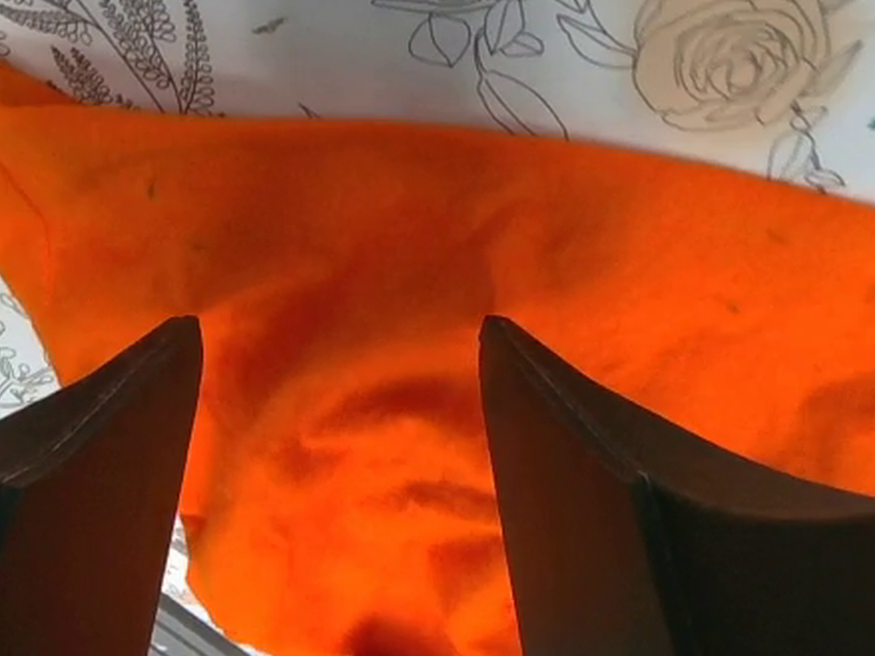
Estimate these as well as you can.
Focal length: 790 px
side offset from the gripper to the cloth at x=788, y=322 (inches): right: 3.3
